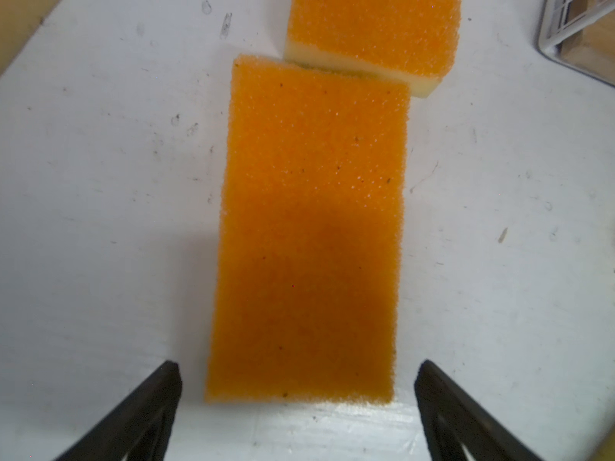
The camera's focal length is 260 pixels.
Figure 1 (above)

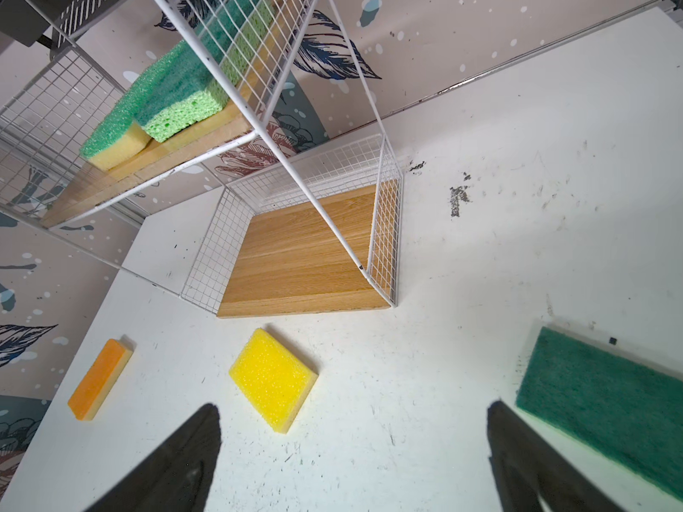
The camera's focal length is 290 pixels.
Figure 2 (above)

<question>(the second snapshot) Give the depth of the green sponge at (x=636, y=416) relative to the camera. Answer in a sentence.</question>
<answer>That's 19.3 centimetres.</answer>
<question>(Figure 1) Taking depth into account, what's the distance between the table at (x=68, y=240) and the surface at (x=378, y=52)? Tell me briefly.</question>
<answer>Roughly 14.2 centimetres.</answer>
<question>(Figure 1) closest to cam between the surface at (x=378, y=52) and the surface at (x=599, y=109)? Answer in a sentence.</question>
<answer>That would be the surface at (x=378, y=52).</answer>
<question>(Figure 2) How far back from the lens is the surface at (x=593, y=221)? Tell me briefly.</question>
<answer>Depth: 28.0 centimetres.</answer>
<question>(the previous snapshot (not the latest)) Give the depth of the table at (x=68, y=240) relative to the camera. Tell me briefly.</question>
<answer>Estimated at 9.9 centimetres.</answer>
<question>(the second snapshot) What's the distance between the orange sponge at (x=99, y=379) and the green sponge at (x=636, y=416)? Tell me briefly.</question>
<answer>~73.0 centimetres</answer>
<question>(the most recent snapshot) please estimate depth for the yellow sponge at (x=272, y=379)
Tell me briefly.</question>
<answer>35.5 centimetres, roughly.</answer>
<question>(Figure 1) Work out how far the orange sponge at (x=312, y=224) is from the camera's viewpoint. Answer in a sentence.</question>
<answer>The depth is 10.1 centimetres.</answer>
